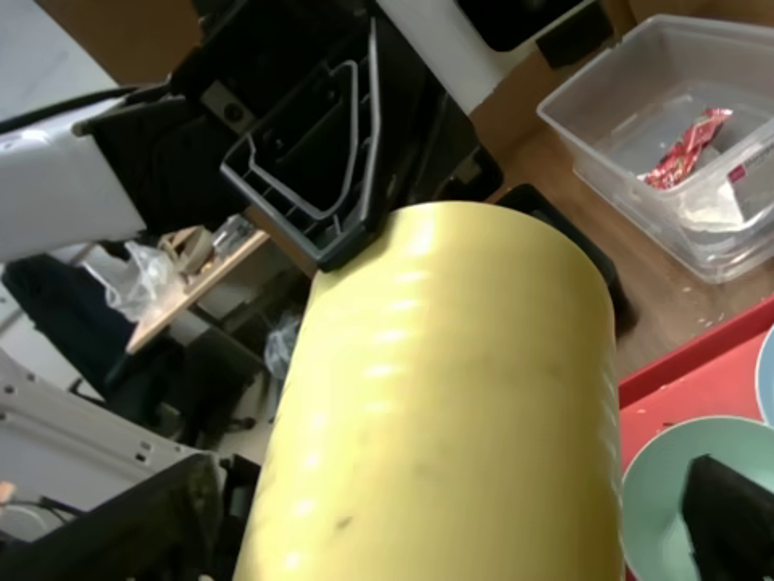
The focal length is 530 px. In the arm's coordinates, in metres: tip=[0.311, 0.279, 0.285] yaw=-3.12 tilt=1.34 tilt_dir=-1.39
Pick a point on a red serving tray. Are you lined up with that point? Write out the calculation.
Red serving tray: at (694, 384)
Where the gripper would land if lowered straight down: (450, 481)
Offset right in the image ≈ 0.026 m
Offset up in the image ≈ 0.208 m
Image right, in the arm's axes = (cos(yaw), sin(yaw)) = (cos(-3.12), sin(-3.12)) = (-1.000, -0.022)
Image up, in the arm's axes = (-sin(yaw), cos(yaw)) = (0.022, -1.000)
Move = offset right × image right + offset up × image up = 0.026 × (-1.000, -0.022) + 0.208 × (0.022, -1.000) = (-0.021, -0.209) m
Target = tip + move = (0.311, 0.279) + (-0.021, -0.209) = (0.290, 0.070) m
Length of the move = √((-0.021)² + (-0.209)²) = 0.210 m
Lined up (within 0.02 m)? 0.210 ≥ 0.02, so no
